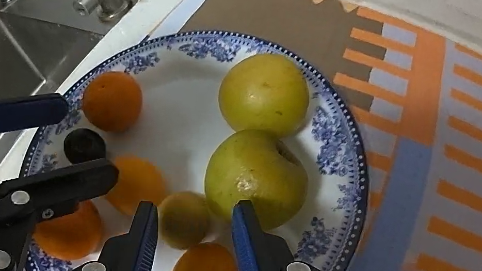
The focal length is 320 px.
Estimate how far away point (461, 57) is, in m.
0.179
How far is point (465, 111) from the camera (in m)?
0.161
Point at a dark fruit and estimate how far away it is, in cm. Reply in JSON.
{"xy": [85, 145], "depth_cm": 18.5}
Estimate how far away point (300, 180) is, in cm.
13.5
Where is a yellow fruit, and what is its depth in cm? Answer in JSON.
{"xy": [262, 94], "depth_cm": 15.5}
